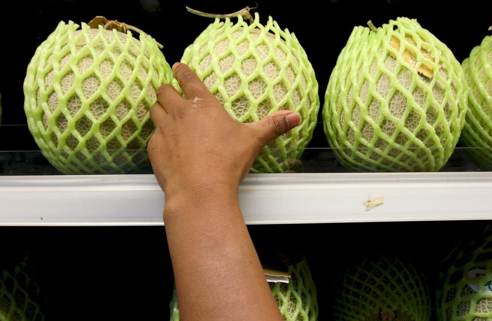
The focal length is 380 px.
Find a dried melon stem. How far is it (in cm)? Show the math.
Location: (115, 25)
Edges: (92, 19), (163, 46)
Apparent size = √((163 - 92)² + (46 - 19)²) = 76 px
Actual size ≈ 8.1 cm
Distance from the camera = focal length × actual size / apparent size = 380 × 8.1 / 76 = 40.5 cm
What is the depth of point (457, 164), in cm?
39.4
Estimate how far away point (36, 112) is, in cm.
36.9
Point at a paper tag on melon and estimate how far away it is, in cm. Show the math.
Location: (413, 56)
Edges: (391, 38), (439, 68)
Apparent size = √((439 - 391)² + (68 - 38)²) = 57 px
Actual size ≈ 5.7 cm
Distance from the camera = focal length × actual size / apparent size = 380 × 5.7 / 57 = 38.0 cm
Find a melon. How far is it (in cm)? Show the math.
Location: (259, 81)
Edges: (216, 19), (303, 147)
Apparent size = √((303 - 216)² + (147 - 19)²) = 155 px
Actual size ≈ 15.4 cm
Distance from the camera = focal length × actual size / apparent size = 380 × 15.4 / 155 = 37.8 cm
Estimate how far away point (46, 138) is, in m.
0.376
